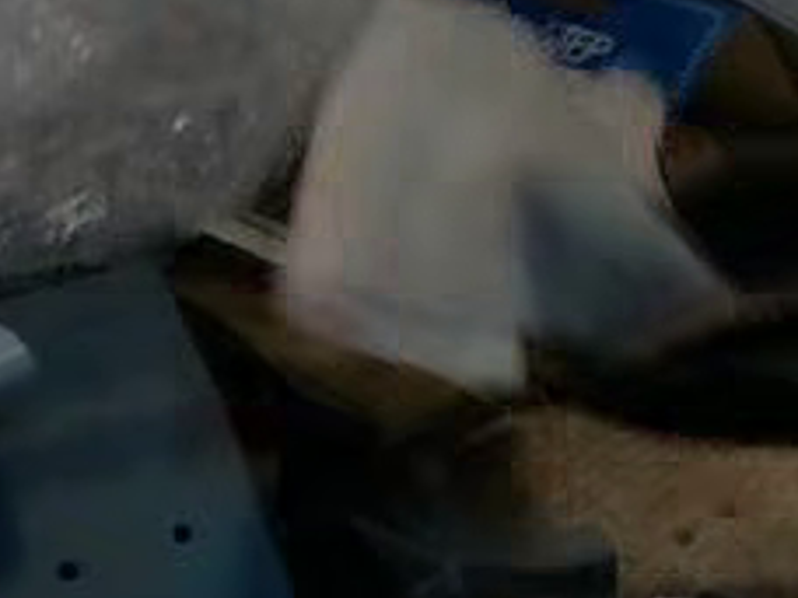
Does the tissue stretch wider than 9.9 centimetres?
no
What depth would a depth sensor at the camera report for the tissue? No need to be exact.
18 centimetres
